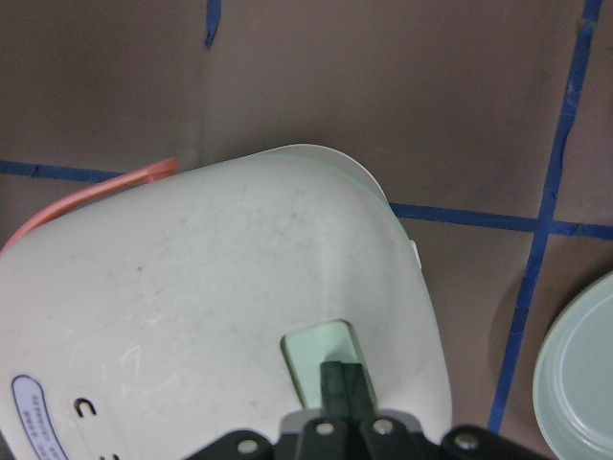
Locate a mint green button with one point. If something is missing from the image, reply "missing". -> (311, 357)
